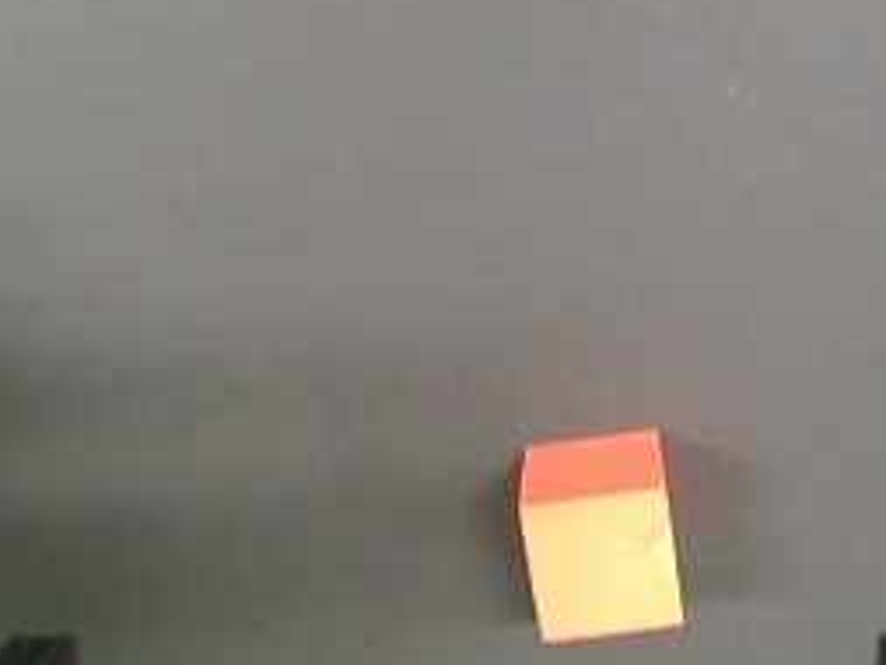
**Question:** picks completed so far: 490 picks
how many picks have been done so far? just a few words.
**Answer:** 490 picks so far

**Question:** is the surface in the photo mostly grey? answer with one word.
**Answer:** yes

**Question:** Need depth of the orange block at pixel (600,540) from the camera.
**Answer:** 21.9 inches

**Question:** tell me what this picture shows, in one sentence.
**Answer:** a small block with a yellow-orange top and a red-orange side sits on a plain grey surface, with dark bits just peeking in at the bottom corners.

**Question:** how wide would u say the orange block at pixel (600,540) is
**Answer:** 2.4 inches

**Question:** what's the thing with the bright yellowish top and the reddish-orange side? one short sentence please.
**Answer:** it's a small block.

